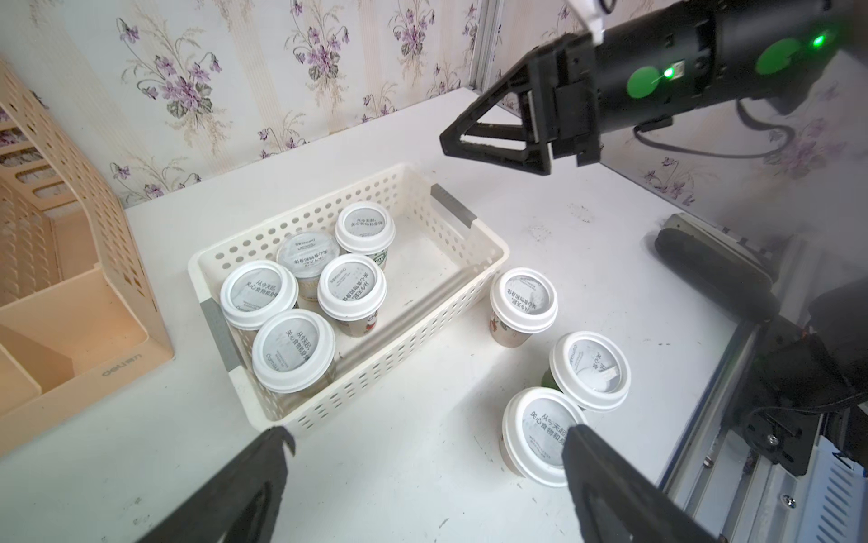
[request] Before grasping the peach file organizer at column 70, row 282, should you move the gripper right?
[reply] No
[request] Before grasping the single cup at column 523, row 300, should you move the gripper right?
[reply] Yes
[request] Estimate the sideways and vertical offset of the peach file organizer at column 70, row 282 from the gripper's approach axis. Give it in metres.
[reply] Left 0.328 metres, down 0.049 metres
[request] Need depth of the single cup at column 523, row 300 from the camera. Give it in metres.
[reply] ~0.339 metres
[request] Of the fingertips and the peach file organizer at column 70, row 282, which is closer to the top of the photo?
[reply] The peach file organizer at column 70, row 282
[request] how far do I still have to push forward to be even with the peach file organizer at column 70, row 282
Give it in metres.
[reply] ~0.181 metres
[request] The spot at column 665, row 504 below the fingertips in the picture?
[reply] Yes
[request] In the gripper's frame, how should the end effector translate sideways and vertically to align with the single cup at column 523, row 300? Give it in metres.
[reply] Right 0.106 metres, down 0.096 metres
